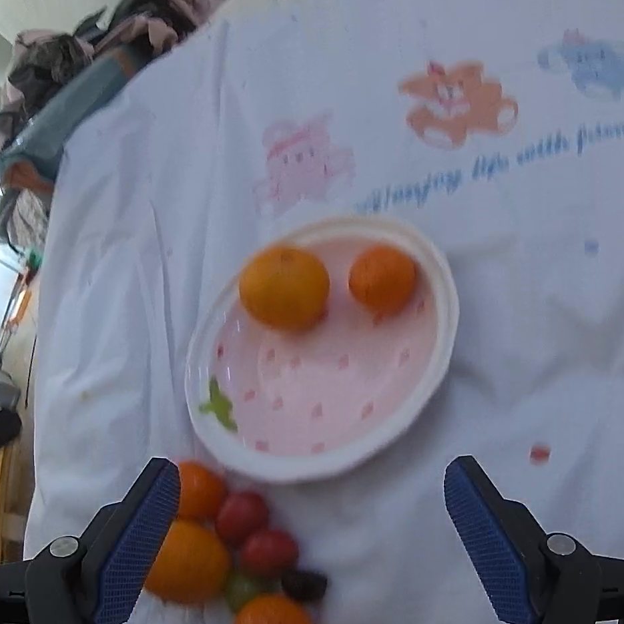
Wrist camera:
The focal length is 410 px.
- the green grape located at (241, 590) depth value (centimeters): 21.0
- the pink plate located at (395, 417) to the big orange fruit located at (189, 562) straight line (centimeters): 14.3
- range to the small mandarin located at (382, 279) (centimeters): 24.9
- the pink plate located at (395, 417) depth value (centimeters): 21.4
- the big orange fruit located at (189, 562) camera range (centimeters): 20.7
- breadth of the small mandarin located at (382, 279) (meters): 0.045
